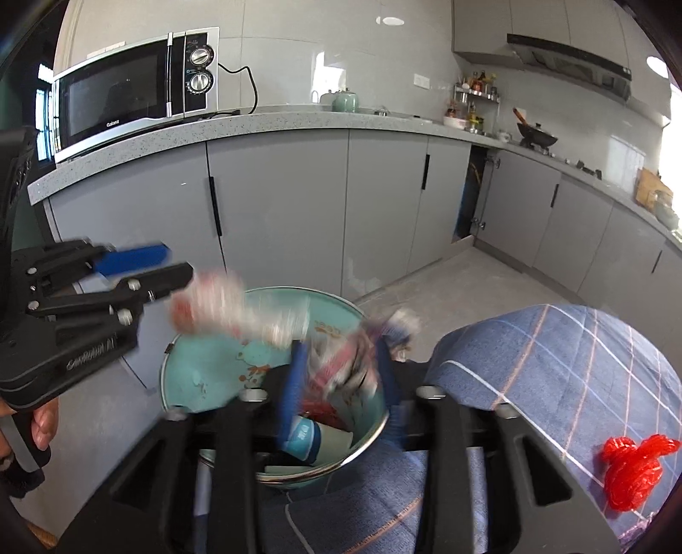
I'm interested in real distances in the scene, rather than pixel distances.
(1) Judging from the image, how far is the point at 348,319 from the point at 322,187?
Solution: approx. 522 mm
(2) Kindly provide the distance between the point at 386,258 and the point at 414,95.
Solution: approx. 1230 mm
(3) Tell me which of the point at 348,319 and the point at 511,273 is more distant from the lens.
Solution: the point at 511,273
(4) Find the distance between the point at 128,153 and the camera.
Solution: approx. 346 mm
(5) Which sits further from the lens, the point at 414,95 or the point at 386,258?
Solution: the point at 414,95
